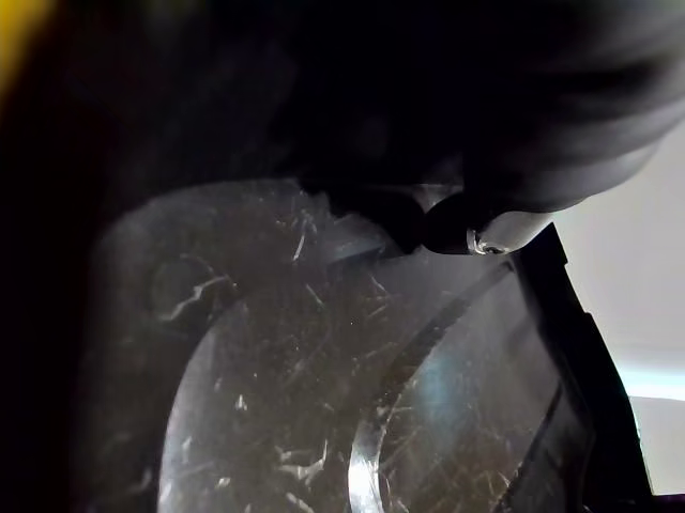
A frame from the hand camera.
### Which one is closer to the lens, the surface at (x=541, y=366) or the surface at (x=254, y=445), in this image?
The surface at (x=254, y=445) is closest.

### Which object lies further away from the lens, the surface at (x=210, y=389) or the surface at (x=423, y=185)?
It's the surface at (x=423, y=185).

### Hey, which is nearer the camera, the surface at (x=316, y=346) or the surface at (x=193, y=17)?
I'd say the surface at (x=193, y=17).

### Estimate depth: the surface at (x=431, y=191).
About 10.9 cm from the camera.

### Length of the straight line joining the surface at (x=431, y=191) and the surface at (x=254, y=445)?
They're about 9.0 cm apart.

